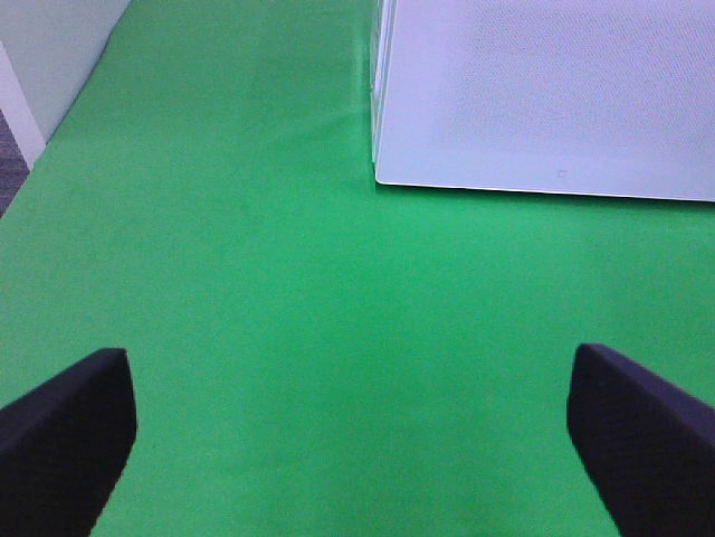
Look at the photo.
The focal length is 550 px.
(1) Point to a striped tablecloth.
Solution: not in this picture
(2) Estimate the camera's range to the green counter at pixel (x=280, y=337). Round it.
Solution: 42 centimetres
